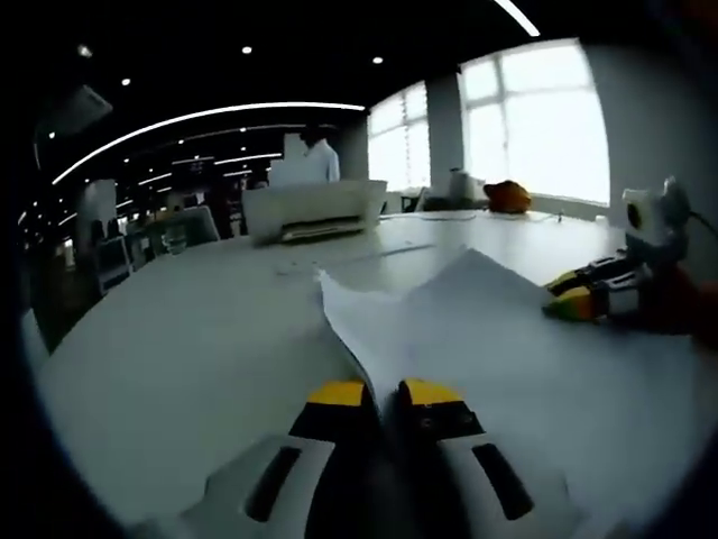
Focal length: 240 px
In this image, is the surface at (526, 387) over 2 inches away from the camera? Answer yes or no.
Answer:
yes
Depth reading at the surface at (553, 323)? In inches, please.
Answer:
The camera is 6.5 inches from the surface at (553, 323).
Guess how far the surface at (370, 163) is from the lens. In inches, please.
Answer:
I'd say 170.7 inches.
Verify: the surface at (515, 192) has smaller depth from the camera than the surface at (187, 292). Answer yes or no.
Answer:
no
